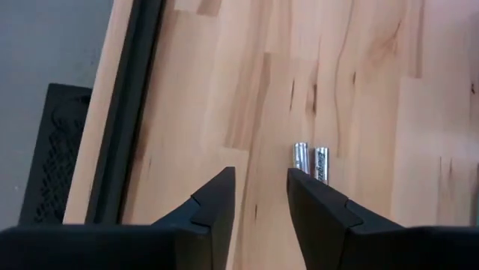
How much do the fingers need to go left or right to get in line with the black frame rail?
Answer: 0.103 metres to the left
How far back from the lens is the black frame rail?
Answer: 0.190 metres
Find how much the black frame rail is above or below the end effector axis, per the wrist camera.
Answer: 0.009 metres up
